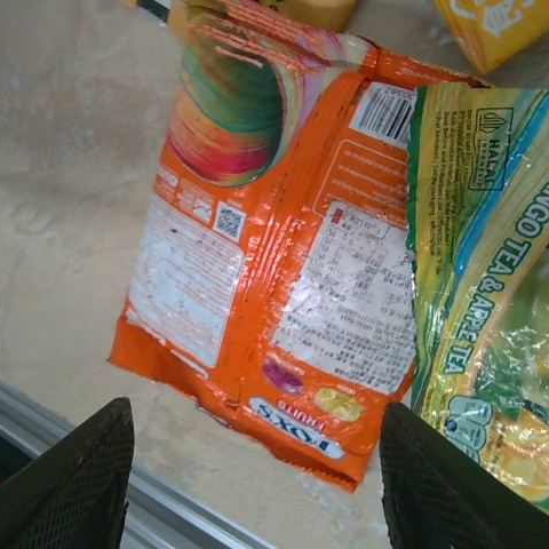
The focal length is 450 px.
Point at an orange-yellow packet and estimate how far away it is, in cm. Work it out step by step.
Position in the image: (269, 300)
Opposite edges: (245, 432), (336, 34)
Apparent span = √((336 − 245)² + (432 − 34)²) = 408 px
Actual span ≈ 16.2 cm
Distance from the camera = focal length × actual span ÷ apparent span = 450 × 16.2 ÷ 408 = 17.9 cm
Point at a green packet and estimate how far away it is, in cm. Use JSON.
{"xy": [515, 205], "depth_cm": 11.7}
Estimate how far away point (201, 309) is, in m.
0.18
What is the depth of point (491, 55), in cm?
11.8
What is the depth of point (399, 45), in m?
0.15
